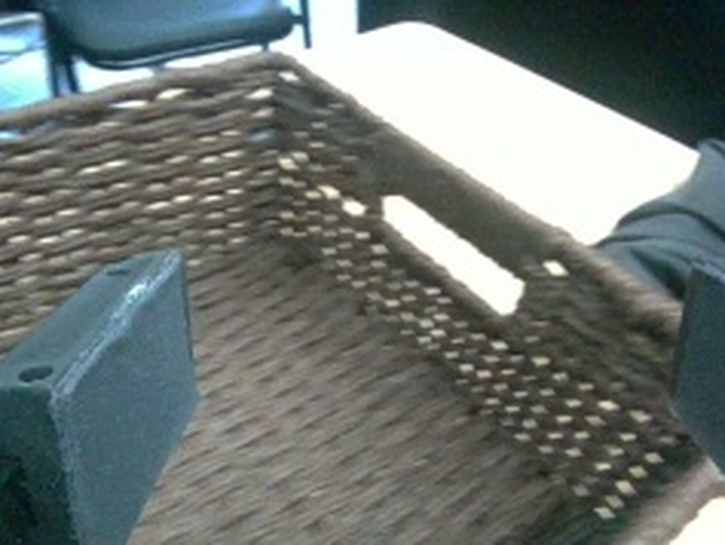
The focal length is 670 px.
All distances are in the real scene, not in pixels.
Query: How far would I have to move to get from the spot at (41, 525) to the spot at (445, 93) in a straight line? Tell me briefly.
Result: Close to 53.0 cm.
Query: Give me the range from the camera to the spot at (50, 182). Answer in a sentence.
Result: I'd estimate 28.8 cm.
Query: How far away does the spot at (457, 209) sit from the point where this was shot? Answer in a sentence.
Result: I'd estimate 26.2 cm.
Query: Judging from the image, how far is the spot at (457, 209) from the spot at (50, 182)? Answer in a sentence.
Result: It's about 17.5 cm.
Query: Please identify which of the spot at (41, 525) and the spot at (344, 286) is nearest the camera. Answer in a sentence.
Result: The spot at (41, 525) is nearer the lens.
